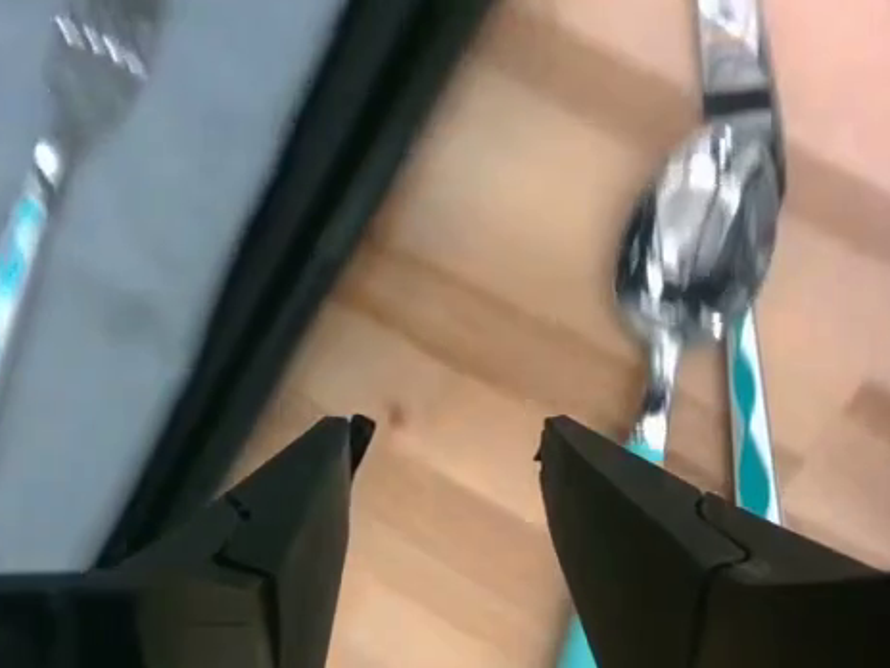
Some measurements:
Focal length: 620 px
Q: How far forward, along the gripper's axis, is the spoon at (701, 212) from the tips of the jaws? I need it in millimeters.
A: 78
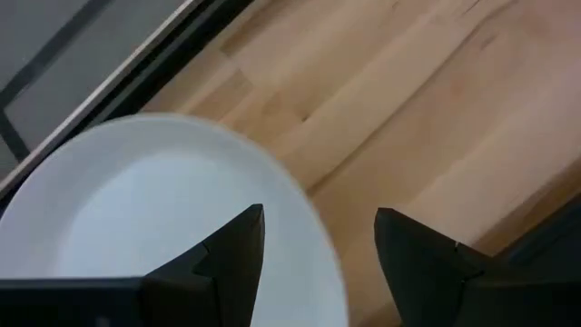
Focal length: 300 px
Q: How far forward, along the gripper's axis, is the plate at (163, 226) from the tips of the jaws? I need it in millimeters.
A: 107
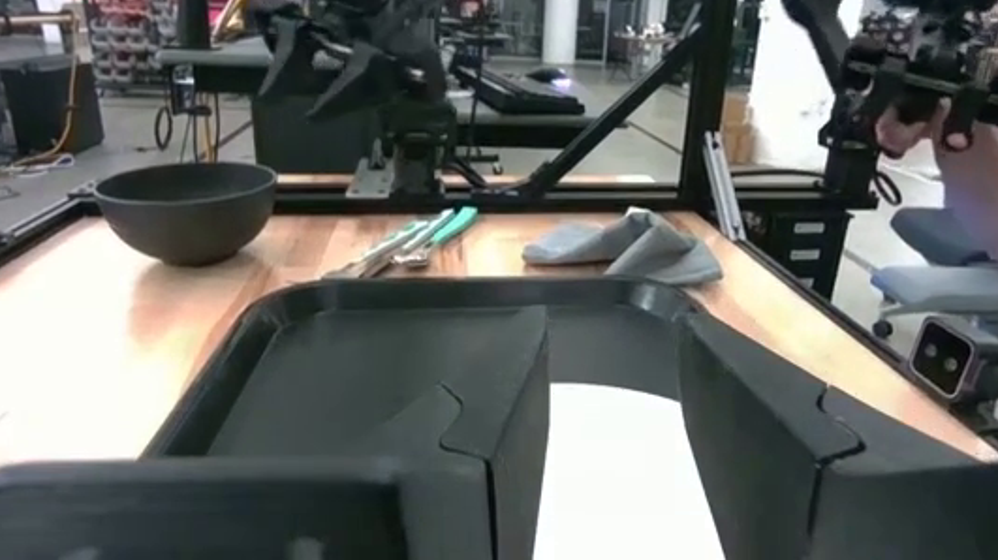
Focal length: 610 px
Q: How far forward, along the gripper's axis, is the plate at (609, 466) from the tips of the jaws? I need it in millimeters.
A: 169
